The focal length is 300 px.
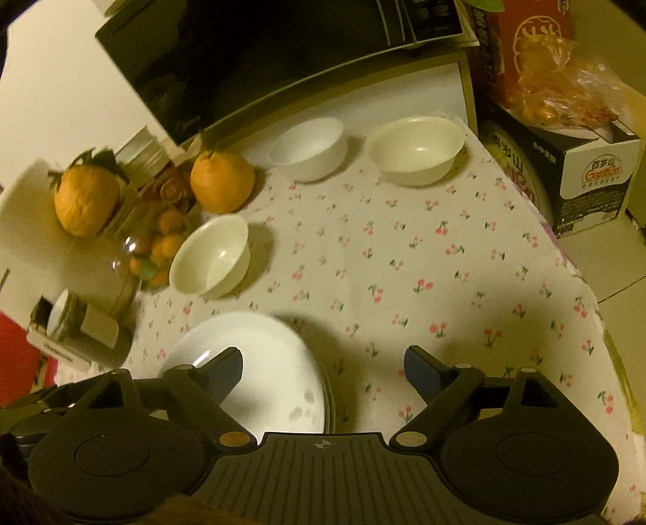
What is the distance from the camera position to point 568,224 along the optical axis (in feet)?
1.60

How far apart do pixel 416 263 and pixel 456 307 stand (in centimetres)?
6.0

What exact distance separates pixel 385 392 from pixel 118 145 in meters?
0.56

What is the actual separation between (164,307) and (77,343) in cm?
14.5

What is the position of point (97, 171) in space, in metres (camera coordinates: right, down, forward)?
(-0.298, -0.143, 0.297)

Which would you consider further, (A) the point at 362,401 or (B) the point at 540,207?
(B) the point at 540,207

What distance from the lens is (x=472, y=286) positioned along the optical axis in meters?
0.24

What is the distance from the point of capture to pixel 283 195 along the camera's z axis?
0.42 m

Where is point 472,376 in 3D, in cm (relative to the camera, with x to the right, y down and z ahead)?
(4.6, 3.0, 8.3)

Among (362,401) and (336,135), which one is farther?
(336,135)

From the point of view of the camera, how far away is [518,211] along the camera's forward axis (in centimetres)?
25.1

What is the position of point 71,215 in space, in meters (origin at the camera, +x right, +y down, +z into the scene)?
(-0.318, -0.080, 0.277)

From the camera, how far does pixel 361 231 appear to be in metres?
0.32

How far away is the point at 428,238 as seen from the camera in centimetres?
28.3

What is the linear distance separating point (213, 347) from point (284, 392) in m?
0.08

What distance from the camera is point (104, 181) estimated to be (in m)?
0.30

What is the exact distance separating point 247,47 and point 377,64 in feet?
0.66

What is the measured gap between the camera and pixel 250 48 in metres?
0.29

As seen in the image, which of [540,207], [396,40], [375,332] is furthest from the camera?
[540,207]

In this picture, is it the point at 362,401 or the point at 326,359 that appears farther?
the point at 326,359

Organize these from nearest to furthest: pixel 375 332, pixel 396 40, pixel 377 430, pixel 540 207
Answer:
pixel 377 430 < pixel 375 332 < pixel 396 40 < pixel 540 207

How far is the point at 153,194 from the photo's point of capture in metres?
0.41

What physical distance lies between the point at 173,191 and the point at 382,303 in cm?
38.3
